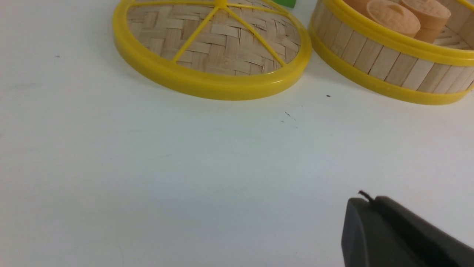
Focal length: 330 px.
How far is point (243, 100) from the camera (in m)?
0.327
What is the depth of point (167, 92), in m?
0.316
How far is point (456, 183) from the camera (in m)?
0.300
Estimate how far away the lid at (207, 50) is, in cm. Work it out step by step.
Actual size ≈ 21.2 cm
Edge pixels: (117, 50), (311, 50)
Size in the image = 311 - 117 = 194 px
Distance from the camera = focal length × actual size / size in the image = 330 × 21.2 / 194 = 36.1 cm
